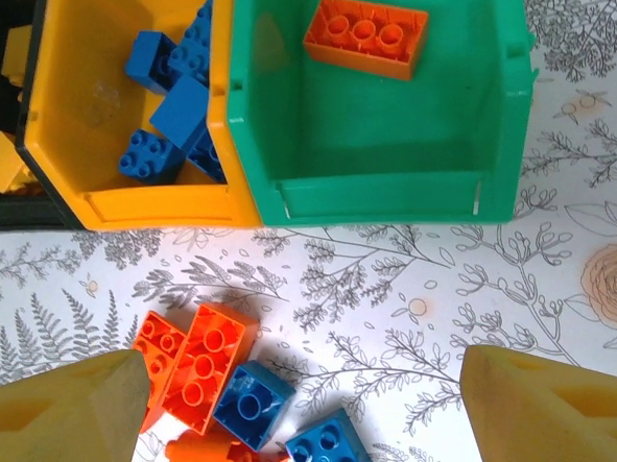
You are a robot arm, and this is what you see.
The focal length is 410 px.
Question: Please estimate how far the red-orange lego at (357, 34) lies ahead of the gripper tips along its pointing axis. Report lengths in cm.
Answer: 18.2 cm

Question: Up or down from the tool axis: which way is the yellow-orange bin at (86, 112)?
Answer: up

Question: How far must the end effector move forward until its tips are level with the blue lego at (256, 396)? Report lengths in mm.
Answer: 82 mm

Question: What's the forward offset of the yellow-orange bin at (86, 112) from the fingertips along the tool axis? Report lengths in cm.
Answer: 17.8 cm

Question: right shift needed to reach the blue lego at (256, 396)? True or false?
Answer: false

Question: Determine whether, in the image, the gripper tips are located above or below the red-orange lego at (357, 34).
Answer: below

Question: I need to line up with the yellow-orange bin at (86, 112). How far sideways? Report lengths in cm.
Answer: 12.9 cm to the left

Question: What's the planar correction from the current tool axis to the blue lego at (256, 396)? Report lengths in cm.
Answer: 2.3 cm to the left and 10.6 cm down

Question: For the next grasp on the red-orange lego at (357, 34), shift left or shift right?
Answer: right

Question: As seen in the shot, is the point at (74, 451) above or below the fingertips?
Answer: below

